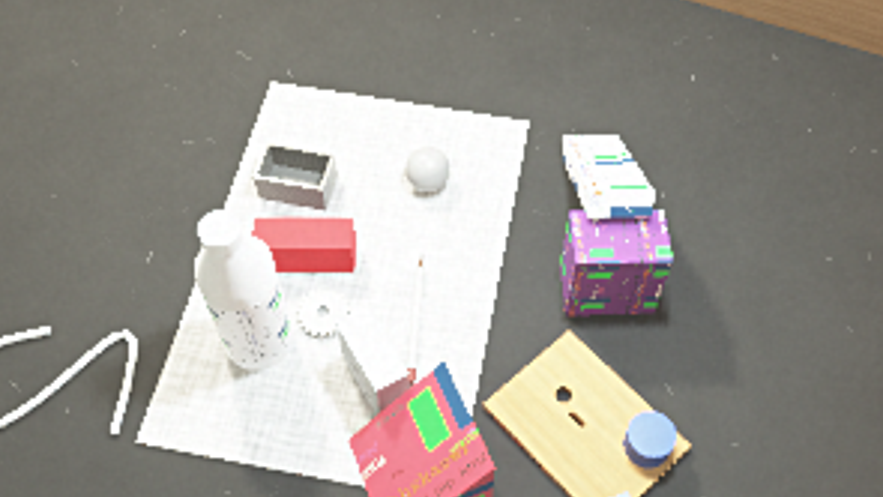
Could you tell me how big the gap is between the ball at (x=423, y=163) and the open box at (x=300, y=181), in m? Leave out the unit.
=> 0.065
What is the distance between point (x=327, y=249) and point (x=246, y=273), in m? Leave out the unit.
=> 0.136
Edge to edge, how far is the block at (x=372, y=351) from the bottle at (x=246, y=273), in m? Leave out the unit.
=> 0.045
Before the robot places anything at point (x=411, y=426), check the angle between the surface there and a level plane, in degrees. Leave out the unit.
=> 42
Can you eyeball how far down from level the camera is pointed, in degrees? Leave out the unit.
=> 59
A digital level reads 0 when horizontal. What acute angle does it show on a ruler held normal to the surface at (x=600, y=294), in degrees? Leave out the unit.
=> 0
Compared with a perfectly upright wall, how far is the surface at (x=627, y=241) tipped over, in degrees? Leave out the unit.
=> 90
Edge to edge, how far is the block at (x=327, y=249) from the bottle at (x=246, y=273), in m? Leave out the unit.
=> 0.036
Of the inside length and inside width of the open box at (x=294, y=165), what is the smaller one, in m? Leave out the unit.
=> 0.036
